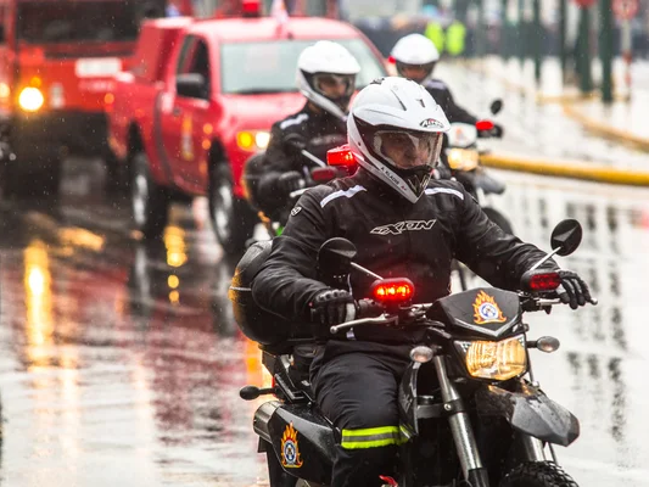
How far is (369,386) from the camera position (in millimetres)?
5605

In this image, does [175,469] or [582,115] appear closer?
[175,469]

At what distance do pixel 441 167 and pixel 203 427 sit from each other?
351cm

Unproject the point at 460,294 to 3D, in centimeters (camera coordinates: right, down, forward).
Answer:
(40, 15, 532)

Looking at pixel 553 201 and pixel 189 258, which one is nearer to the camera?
pixel 189 258

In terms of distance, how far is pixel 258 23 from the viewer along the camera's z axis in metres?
16.7

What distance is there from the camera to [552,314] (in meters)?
11.8

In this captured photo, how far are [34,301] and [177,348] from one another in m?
2.37

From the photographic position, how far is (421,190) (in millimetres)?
5855

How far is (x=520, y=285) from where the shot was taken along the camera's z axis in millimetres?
5773

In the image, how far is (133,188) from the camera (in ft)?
58.5

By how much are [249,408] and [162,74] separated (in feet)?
28.8

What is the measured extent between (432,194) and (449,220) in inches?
4.2

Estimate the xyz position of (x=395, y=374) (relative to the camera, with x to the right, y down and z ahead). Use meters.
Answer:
(0.22, 0.41, 5.71)

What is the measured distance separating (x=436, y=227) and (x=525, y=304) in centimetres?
48

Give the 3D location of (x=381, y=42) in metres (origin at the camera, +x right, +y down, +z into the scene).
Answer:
(2.41, -8.48, 76.62)

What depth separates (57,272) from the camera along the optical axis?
14.7 meters

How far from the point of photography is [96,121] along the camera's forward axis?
842 inches

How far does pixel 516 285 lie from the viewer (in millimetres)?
5988

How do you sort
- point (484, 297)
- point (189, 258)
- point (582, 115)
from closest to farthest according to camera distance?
point (484, 297)
point (189, 258)
point (582, 115)

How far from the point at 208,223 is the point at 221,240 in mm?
2621

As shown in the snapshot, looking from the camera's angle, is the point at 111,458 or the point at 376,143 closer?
the point at 376,143

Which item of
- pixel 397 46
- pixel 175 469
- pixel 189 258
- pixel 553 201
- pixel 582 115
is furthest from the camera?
pixel 582 115
